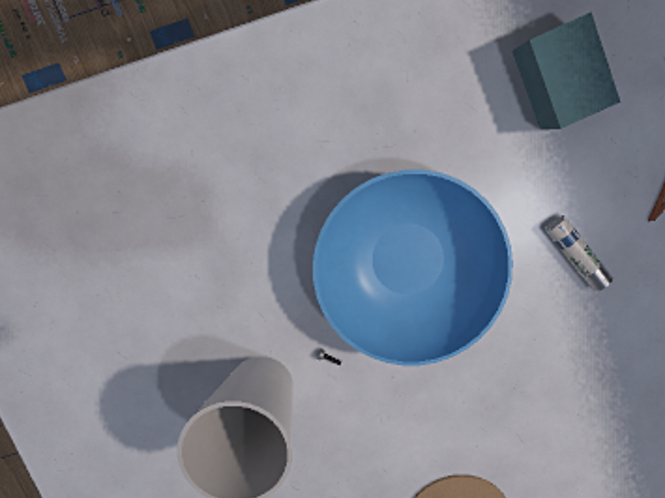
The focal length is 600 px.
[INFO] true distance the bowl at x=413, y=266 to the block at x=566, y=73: 7.0 inches.
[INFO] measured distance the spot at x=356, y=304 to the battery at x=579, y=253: 7.0 inches.
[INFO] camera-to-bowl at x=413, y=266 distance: 18.5 inches.
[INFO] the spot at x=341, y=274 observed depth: 18.2 inches.
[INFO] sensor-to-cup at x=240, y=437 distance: 18.1 inches.
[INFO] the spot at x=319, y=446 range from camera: 19.8 inches.
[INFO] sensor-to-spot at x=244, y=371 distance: 17.7 inches.
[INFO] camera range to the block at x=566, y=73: 15.8 inches.
